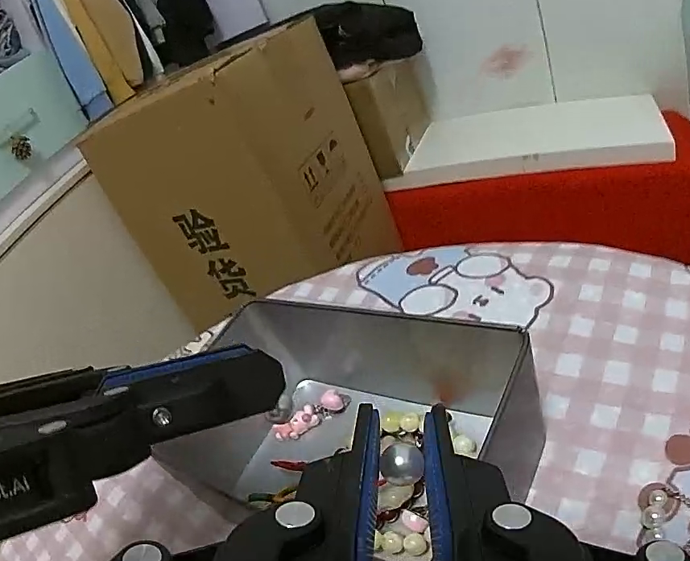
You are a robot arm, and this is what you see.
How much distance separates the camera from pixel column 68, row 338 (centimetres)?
90.8 cm.
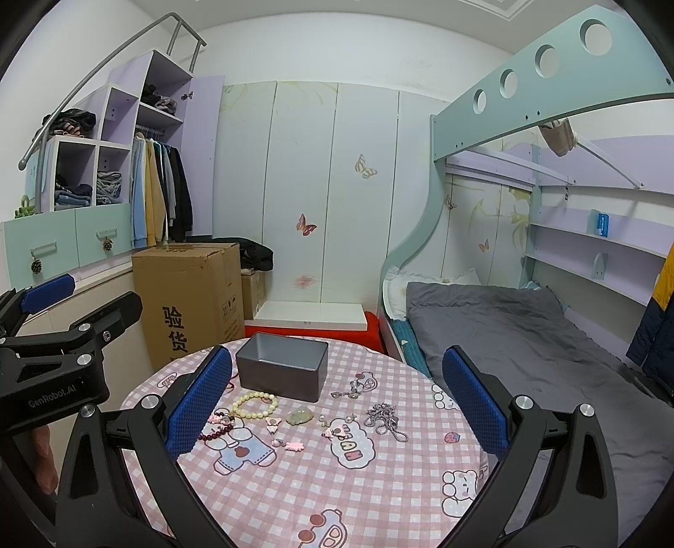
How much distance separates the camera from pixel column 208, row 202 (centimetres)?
146.1 cm.
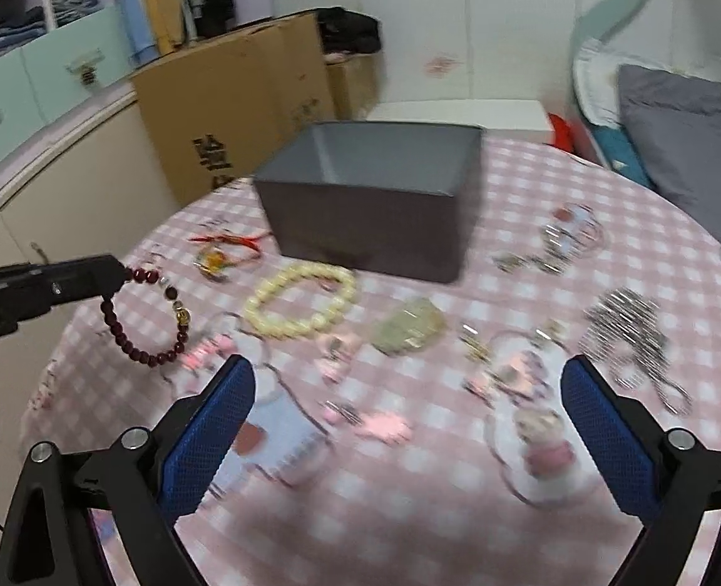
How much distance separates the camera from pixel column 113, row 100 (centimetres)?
86.0 cm.
